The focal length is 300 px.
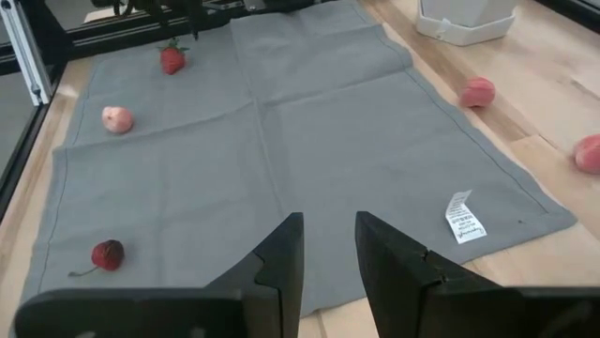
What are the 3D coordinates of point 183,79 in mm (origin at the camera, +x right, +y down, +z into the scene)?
(-161, -125, 414)

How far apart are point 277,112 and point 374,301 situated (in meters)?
0.292

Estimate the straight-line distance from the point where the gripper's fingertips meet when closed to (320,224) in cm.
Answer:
15.4

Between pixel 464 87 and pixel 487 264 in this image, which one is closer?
pixel 487 264

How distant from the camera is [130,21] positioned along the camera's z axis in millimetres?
506

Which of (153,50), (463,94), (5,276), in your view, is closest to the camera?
(5,276)

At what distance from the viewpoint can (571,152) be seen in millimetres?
284

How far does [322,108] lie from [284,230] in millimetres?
278

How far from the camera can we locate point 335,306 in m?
0.220

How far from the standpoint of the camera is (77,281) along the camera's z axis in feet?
0.812

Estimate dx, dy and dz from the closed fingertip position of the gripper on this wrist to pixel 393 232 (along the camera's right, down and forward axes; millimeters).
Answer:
(16, -1, -23)

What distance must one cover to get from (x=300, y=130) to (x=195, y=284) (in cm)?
18.1

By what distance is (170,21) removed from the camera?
0.494 metres

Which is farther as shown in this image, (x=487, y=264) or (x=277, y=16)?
(x=277, y=16)

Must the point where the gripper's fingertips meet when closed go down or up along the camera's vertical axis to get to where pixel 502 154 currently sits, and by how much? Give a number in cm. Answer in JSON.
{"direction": "up", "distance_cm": 3.4}

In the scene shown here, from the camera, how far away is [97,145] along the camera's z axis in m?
0.345

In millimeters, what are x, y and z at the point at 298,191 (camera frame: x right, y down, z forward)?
(-2, 19, 284)

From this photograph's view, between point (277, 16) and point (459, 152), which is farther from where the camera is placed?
point (277, 16)

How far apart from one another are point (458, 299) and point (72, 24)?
65.8 centimetres

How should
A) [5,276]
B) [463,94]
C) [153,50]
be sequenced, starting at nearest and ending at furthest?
[5,276] < [463,94] < [153,50]

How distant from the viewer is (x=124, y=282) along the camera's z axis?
24.3cm

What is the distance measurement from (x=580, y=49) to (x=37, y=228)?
640mm

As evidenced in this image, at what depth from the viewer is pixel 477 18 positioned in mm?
375

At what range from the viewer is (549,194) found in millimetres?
259

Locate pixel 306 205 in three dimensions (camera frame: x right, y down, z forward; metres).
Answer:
(0.005, 0.031, 0.274)

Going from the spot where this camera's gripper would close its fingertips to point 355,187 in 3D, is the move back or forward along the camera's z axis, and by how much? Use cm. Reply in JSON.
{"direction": "forward", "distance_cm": 17.1}

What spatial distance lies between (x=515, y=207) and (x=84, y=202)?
39.6 centimetres
